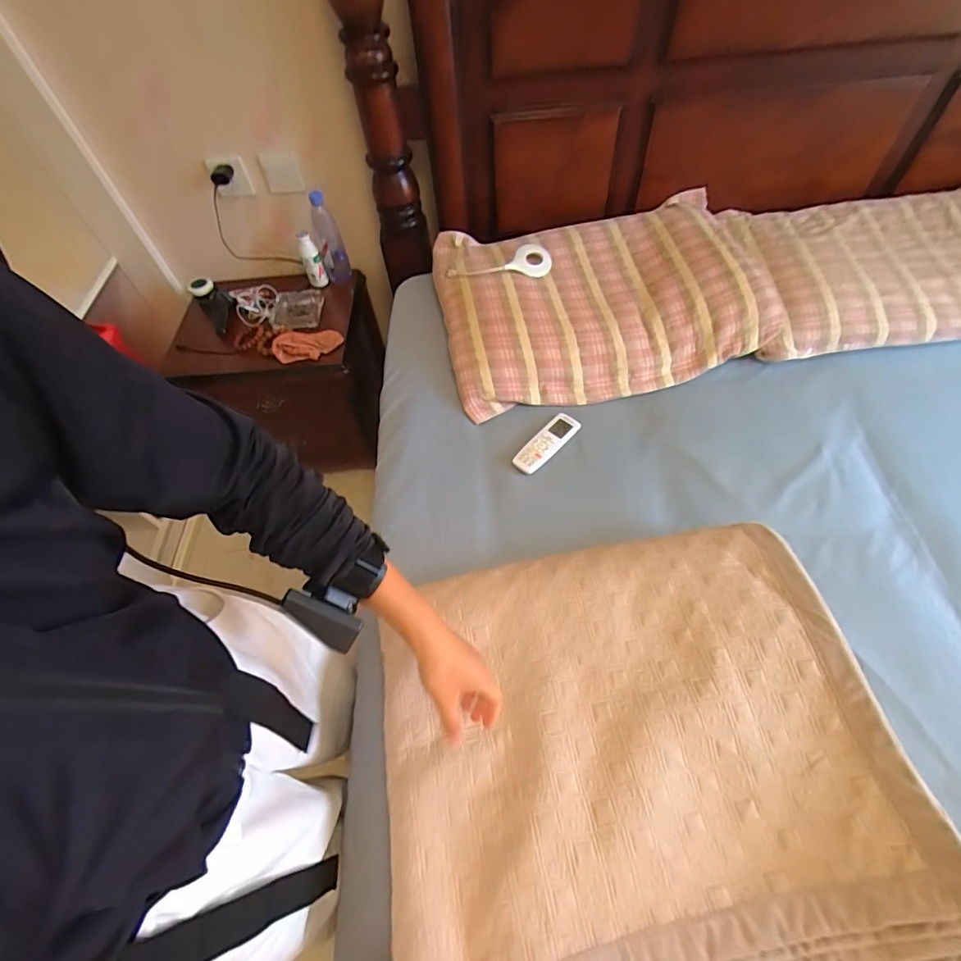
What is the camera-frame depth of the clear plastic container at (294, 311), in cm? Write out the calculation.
Edge pixels: (271, 310), (322, 310)
Actual size across the view ≈ 13.2 cm
Size in the image = 322 - 271 = 51 px
Focal length ≈ 480 px
Depth = focal length * actual size / size in the image = 480 * 13.2 / 51 = 124.2 cm
